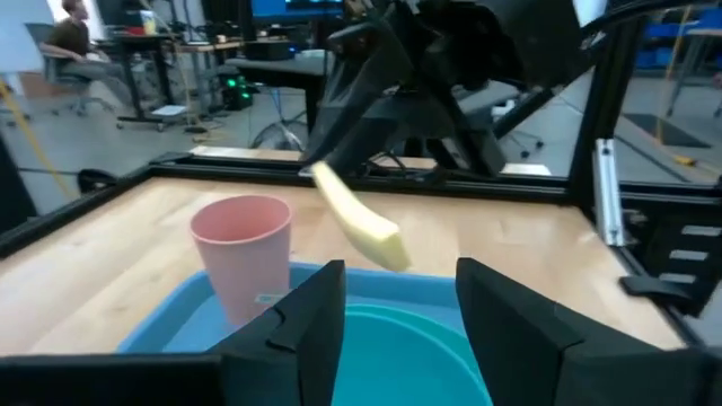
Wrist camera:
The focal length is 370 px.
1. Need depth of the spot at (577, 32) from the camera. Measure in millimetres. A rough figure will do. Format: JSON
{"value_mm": 160}
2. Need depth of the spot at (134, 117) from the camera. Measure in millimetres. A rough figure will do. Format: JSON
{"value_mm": 4207}
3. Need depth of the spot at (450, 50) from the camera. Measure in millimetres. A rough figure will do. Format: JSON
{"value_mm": 193}
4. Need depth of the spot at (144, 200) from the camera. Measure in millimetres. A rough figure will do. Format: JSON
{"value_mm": 582}
